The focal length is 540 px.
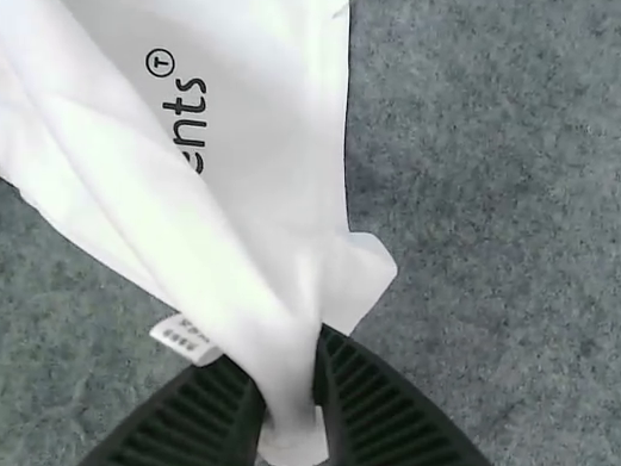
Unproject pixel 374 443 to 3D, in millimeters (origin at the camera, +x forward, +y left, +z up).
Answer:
(90, -11, -36)

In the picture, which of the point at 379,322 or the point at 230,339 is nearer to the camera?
the point at 230,339

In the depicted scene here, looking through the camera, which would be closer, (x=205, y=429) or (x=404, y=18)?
(x=205, y=429)

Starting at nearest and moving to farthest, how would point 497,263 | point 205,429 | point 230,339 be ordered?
point 205,429
point 230,339
point 497,263

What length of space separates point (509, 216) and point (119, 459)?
237mm

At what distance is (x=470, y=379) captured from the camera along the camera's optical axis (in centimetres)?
27.1

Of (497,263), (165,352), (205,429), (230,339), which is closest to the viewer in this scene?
(205,429)

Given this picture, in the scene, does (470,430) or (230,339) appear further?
(470,430)

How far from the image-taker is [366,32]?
25.9cm

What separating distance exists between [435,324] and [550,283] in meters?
0.069

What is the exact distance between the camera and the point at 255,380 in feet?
0.385

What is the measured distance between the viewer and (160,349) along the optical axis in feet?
0.785

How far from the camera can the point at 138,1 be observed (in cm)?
22.0

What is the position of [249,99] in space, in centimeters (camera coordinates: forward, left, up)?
(22.7, 2.5, 5.6)

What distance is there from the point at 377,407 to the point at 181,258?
55 mm

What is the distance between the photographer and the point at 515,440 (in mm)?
277

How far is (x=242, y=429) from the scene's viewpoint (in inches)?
3.92

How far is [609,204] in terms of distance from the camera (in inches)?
11.41

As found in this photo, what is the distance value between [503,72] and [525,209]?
0.072 meters

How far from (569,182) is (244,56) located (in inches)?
7.15

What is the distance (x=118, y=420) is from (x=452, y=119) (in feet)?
0.687

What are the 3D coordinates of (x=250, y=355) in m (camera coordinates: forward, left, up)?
(0.119, 0.013, -0.027)

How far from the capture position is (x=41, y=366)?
0.229 m
